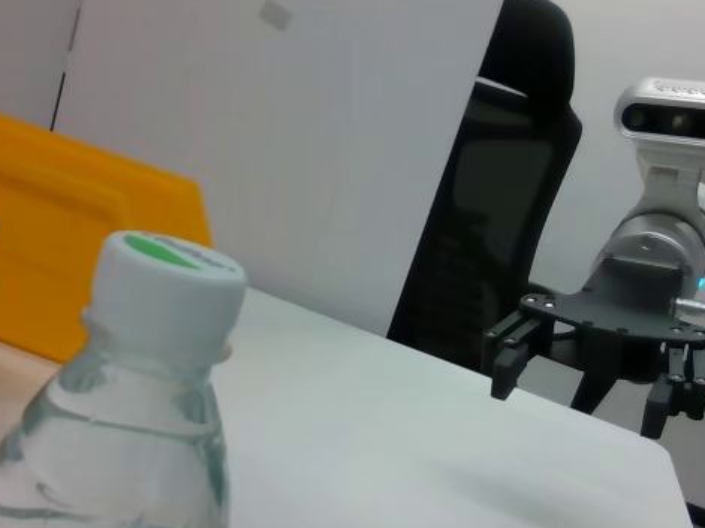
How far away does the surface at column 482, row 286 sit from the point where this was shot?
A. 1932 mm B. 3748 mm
A
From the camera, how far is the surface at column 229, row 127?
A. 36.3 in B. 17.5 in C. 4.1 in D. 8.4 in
A
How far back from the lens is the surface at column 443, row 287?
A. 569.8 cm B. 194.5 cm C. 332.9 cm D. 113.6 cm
B
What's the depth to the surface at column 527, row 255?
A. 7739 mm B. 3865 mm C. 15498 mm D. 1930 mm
D
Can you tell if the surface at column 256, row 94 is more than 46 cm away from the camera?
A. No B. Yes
B
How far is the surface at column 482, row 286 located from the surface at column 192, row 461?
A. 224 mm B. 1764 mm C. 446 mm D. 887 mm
B
